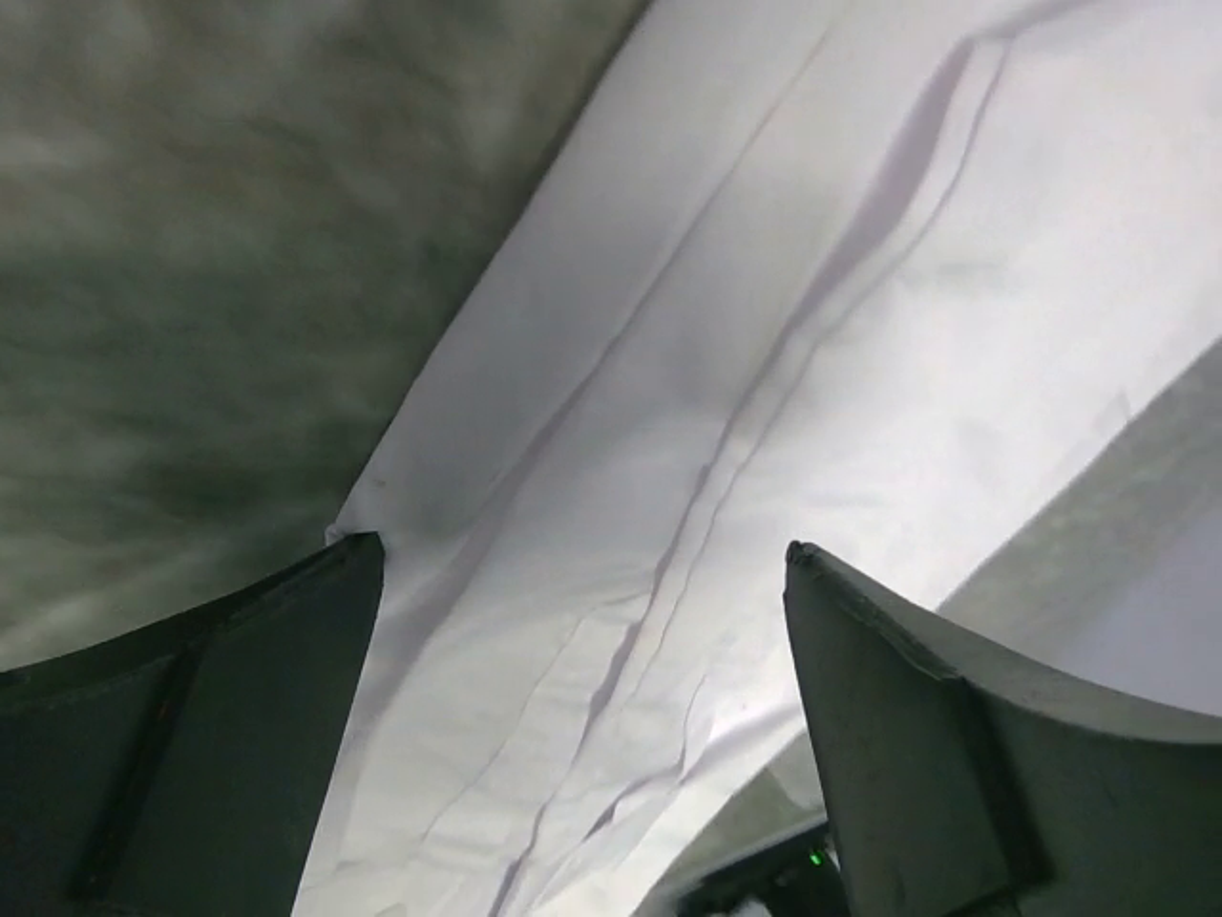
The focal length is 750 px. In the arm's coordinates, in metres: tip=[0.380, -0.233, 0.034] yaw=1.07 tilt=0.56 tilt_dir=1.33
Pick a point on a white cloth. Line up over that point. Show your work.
White cloth: pixel (850, 268)
Spot straight below the gripper: (541, 502)
Error right in the image ~ 0.074 m
Error up in the image ~ 0.037 m
Image right, in the arm's axes = (cos(yaw), sin(yaw)) = (cos(1.07), sin(1.07)) = (0.480, 0.877)
Image up, in the arm's axes = (-sin(yaw), cos(yaw)) = (-0.877, 0.480)
Move = error right * image right + error up * image up = 0.074 * (0.480, 0.877) + 0.037 * (-0.877, 0.480) = (0.003, 0.083) m
Goal = tip + move = (0.380, -0.233) + (0.003, 0.083) = (0.383, -0.150) m
Length of the move = sqrt(0.003**2 + 0.083**2) = 0.083 m
Lined up before the move (within 0.02 m)? 0.083 >= 0.02, so no
